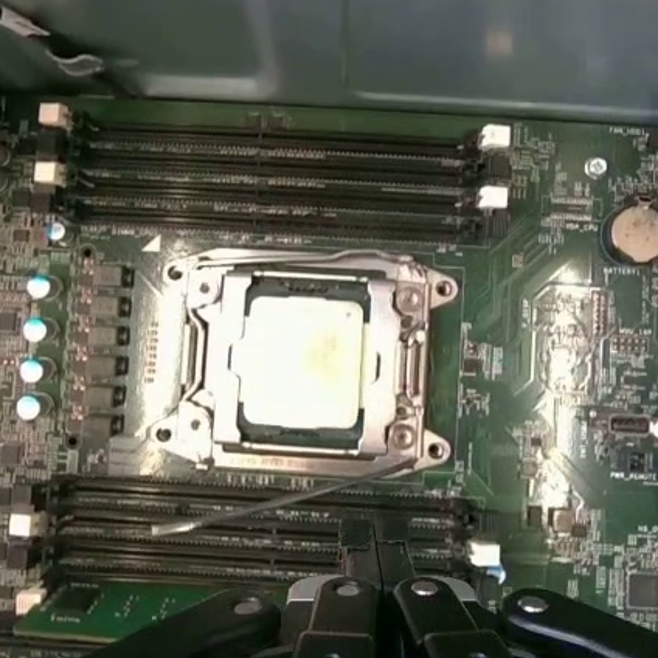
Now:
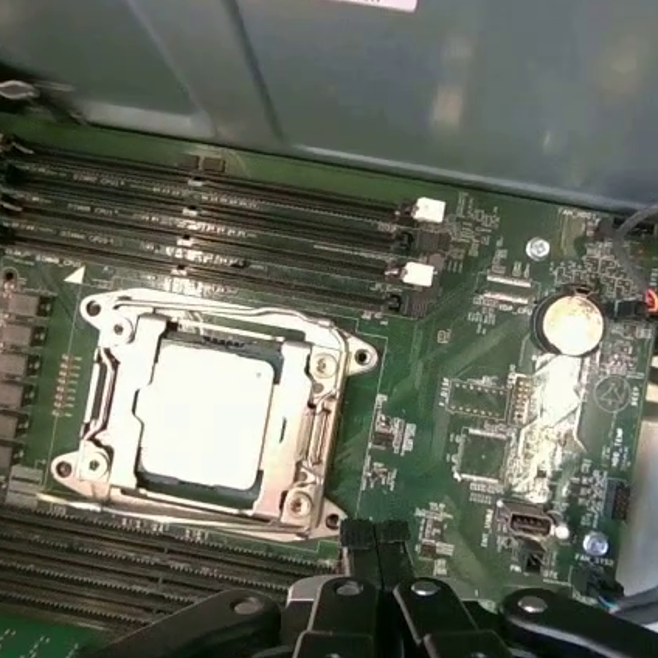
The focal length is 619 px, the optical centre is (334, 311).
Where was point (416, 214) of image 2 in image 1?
[482, 143]
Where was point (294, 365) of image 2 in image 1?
[380, 303]
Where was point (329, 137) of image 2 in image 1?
[394, 76]
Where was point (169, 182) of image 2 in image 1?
[236, 142]
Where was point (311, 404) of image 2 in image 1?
[402, 338]
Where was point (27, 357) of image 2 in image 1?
[116, 328]
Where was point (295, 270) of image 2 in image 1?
[368, 214]
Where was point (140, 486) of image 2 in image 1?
[243, 439]
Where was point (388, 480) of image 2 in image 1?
[483, 404]
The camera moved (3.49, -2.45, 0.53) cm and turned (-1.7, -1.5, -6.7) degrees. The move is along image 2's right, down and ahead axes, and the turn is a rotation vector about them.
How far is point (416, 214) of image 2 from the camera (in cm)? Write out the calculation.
In image 1: (482, 143)
Lens distortion: small
With the camera's turn undone = (482, 143) rotated by (1.7, 1.5, 6.7) degrees = (521, 142)
Disparity in x = 521 - 416 = 105 px
Pixels from centre = 521 - 334 = 187 px
Depth = (focal length × move right - pixels from centre × move ahead) / disparity = (619 × 3.49 - 187 × 0.53) / 105 = (2160.31 - 99.11) / 105 = 2061.2 / 105 = 19.6 cm
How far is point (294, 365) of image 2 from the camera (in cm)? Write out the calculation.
In image 1: (380, 303)
Lens distortion: small
With the camera's turn undone = (380, 303) rotated by (1.7, 1.5, 6.7) degrees = (398, 291)
Disparity in x = 398 - 294 = 104 px
Pixels from centre = 398 - 334 = 64 px
Depth = (focal length × move right - pixels from centre × move ahead) / disparity = (619 × 3.49 - 64 × 0.53) / 104 = (2160.31 - 33.92) / 104 = 2126.39 / 104 = 20.4 cm
